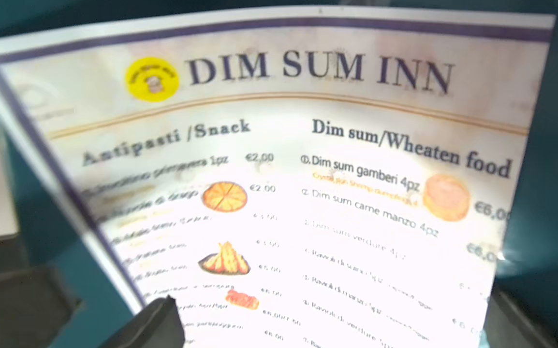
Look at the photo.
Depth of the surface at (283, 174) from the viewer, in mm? about 105 millimetres
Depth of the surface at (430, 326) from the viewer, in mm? about 106 millimetres
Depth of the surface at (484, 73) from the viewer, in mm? about 68 millimetres
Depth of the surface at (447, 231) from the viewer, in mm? about 90 millimetres
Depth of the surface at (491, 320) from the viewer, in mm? about 91 millimetres
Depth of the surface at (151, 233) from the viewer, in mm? about 125 millimetres
